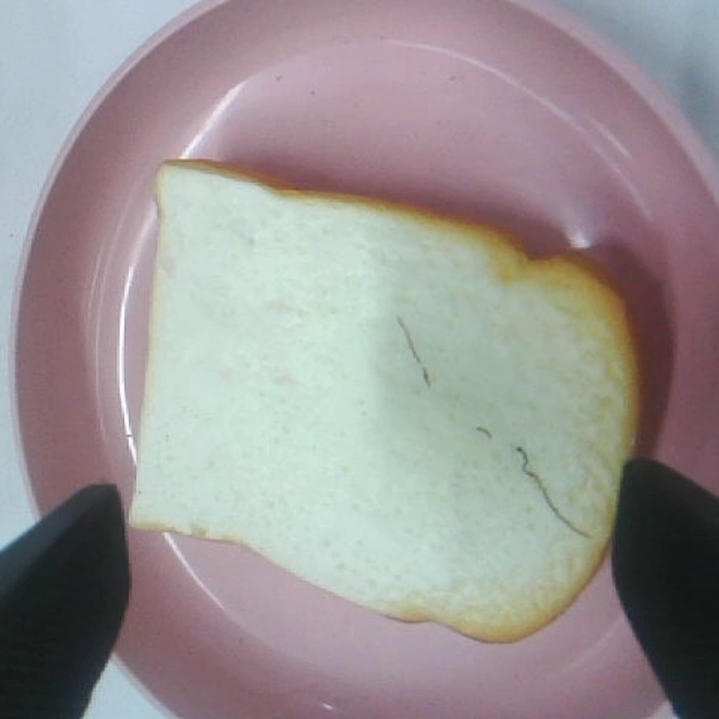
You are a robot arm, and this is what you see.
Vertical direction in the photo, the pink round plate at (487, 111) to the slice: down.
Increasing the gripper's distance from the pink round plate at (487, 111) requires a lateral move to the left.
